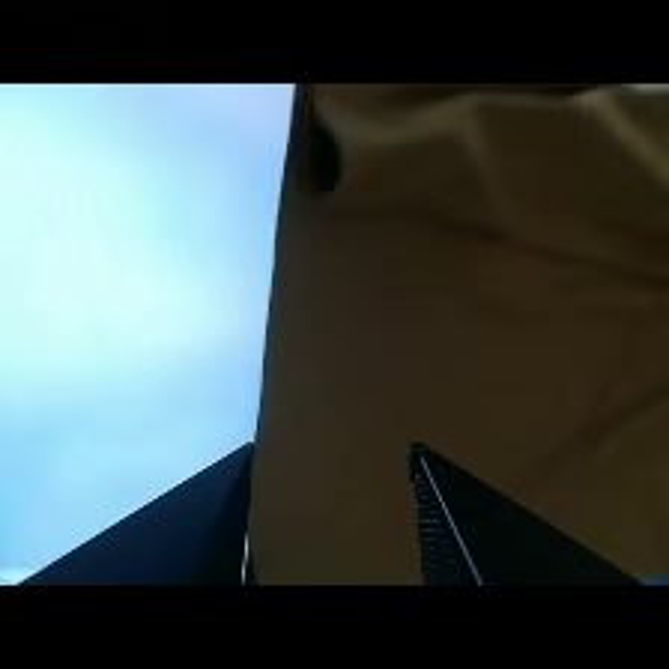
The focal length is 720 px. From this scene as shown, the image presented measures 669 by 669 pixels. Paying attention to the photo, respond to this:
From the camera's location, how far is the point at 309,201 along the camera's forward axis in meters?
0.35

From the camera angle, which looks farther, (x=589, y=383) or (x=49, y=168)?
(x=589, y=383)

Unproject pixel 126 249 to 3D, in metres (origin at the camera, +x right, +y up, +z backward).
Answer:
(-0.080, 0.042, -0.311)

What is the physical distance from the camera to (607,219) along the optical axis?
16.68 inches

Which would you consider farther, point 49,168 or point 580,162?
point 580,162

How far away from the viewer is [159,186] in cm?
31.7

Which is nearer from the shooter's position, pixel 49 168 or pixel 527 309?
pixel 49 168

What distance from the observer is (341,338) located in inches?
14.44

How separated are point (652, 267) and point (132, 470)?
33.3 centimetres

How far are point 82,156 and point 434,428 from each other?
8.88 inches

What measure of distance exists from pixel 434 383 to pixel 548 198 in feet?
0.41

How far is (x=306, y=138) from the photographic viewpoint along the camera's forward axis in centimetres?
34.6

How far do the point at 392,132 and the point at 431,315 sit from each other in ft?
0.32

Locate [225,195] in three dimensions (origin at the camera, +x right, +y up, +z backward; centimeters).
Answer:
(-4.0, 6.9, -33.0)

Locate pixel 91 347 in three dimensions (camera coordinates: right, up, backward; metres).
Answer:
(-0.093, -0.001, -0.304)

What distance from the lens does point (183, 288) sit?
32.2 centimetres

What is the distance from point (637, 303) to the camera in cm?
44.7

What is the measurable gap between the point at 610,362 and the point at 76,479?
0.32 meters

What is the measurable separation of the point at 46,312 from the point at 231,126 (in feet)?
0.39

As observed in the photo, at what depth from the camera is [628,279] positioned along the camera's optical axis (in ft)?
1.45

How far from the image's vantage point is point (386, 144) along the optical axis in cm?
35.1
